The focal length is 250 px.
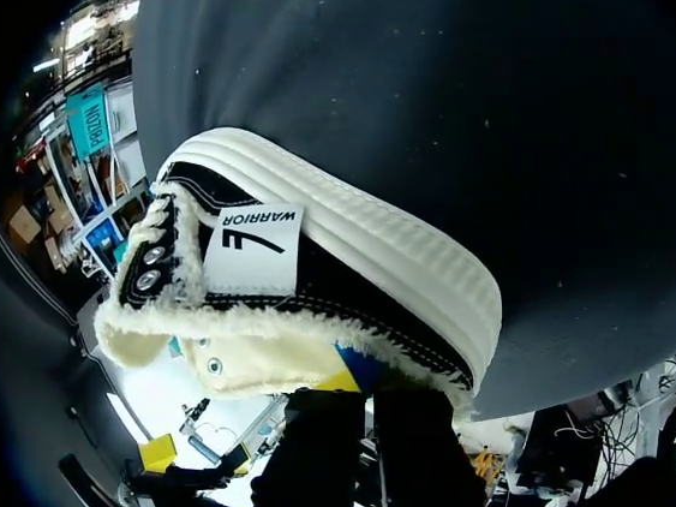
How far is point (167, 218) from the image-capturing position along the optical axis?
10.1 centimetres

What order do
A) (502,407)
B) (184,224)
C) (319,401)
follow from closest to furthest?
(319,401)
(184,224)
(502,407)

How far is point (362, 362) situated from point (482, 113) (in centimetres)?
8.6

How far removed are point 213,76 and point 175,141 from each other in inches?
5.48

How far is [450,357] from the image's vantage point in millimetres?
65

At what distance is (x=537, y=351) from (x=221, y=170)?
174 mm

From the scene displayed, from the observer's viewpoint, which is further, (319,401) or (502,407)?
(502,407)

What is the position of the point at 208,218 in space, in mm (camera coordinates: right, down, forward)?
(-56, -16, 99)

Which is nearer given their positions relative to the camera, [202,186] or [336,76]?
[336,76]

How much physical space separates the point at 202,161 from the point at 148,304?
80 millimetres

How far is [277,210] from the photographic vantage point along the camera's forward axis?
0.092m

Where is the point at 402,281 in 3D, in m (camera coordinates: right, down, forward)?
(0.019, 0.008, 0.073)

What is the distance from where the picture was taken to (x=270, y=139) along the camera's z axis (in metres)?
0.124

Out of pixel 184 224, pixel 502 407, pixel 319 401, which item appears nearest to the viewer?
pixel 319 401

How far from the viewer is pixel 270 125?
0.118 m

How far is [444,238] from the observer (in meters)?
0.081

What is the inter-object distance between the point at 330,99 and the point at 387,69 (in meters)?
0.028

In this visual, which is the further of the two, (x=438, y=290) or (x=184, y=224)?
(x=184, y=224)

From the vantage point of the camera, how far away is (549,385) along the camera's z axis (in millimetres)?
86

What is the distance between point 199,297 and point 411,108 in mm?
93

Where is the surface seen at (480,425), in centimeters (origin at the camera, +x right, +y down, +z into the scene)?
(135.5, 168.5, 174.3)

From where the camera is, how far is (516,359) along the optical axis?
95 millimetres

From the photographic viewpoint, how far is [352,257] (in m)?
0.082
